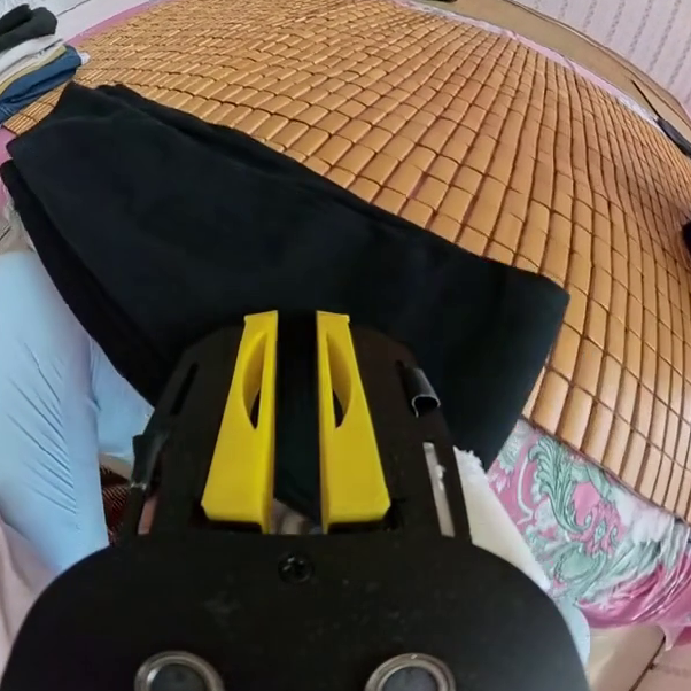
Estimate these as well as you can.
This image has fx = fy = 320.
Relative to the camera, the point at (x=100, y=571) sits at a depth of 38 millimeters.
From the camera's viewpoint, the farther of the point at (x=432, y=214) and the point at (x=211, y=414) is the point at (x=432, y=214).
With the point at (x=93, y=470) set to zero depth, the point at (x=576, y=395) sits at -94 millimeters.
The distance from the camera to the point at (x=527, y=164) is 287 millimeters.
